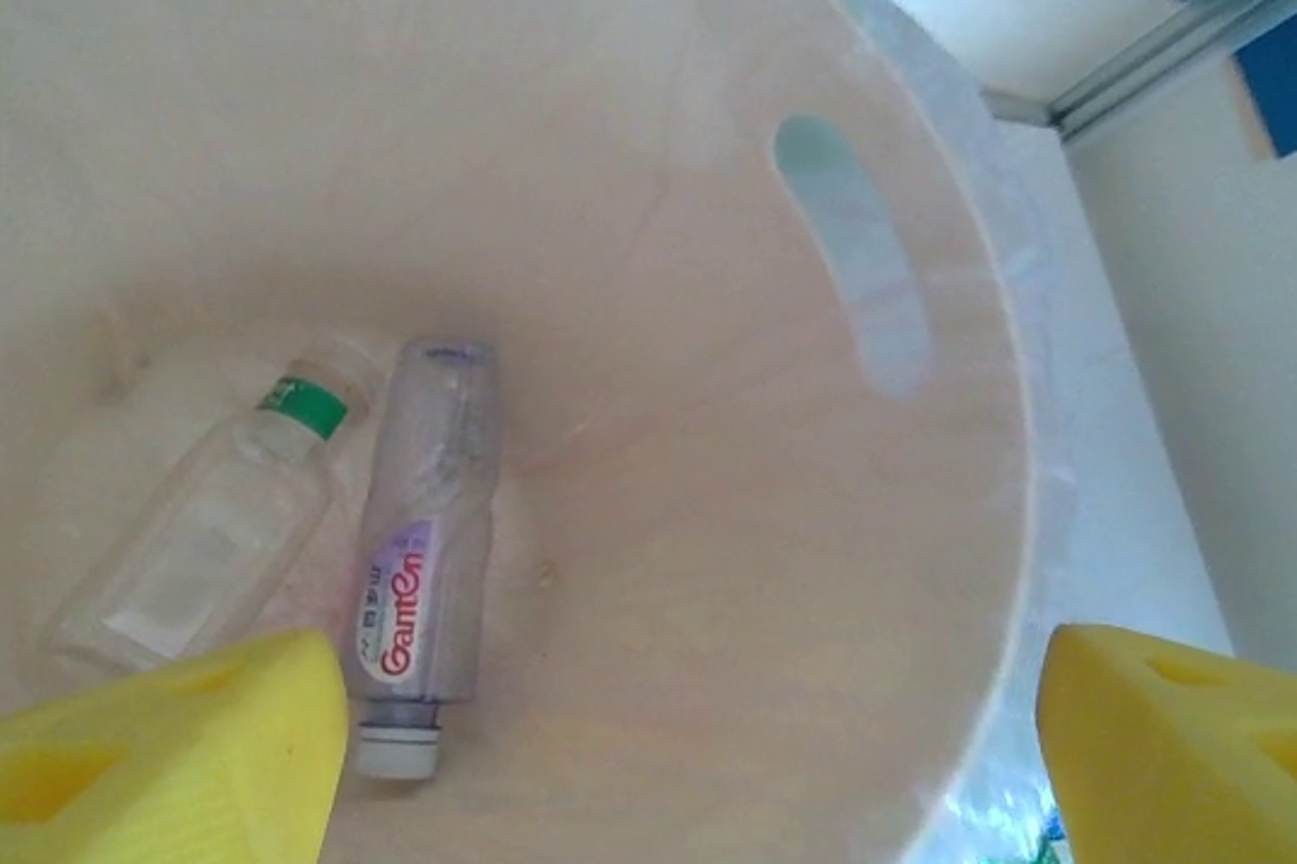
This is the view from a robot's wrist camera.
Moving the purple-labelled bottle at column 419, row 567 only sideways to close the gap with the green-capped bottle at column 202, row 543, does it go left or right?
Options: left | right
left
Of the two ends of the x-interval covering the green-capped bottle at column 202, row 543 and the purple-labelled bottle at column 419, row 567, which, right or left, is set by the green-capped bottle at column 202, row 543?
Options: right | left
left
